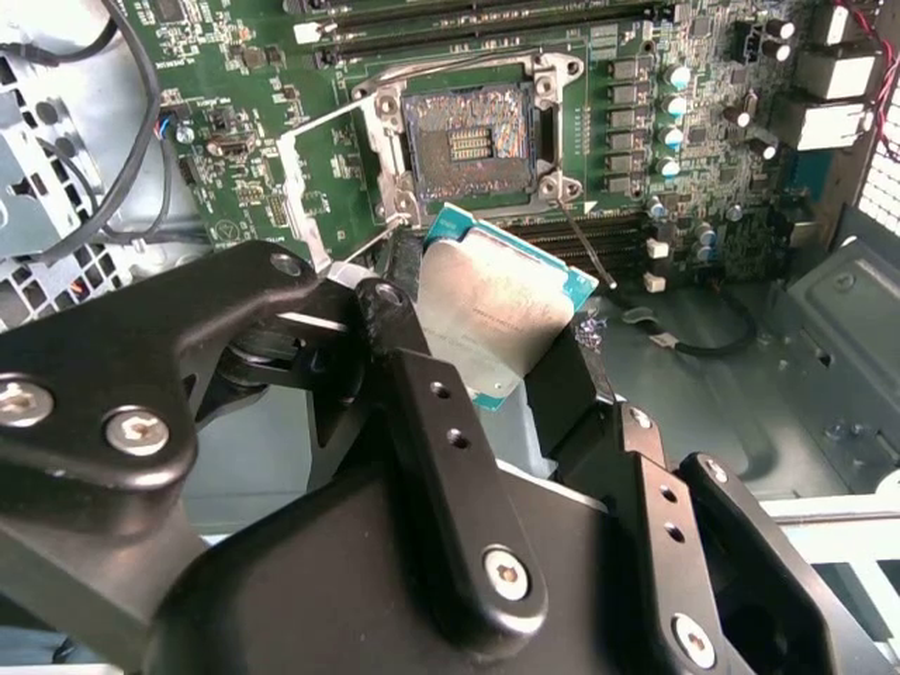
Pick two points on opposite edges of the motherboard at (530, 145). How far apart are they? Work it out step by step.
Actual span: about 28.3 cm
Opposite edges: (177, 145), (799, 145)
Span in the image = 799 - 177 = 622 px
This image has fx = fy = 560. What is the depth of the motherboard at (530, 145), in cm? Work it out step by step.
Depth = focal length * actual span / span in the image = 560 * 28.3 / 622 = 25.5 cm
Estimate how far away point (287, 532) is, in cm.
6.3
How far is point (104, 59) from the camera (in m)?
0.252
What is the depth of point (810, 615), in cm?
8.3
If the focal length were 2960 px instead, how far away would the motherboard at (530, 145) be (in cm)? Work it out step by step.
Depth = focal length * actual span / span in the image = 2960 * 28.3 / 622 = 134.7 cm
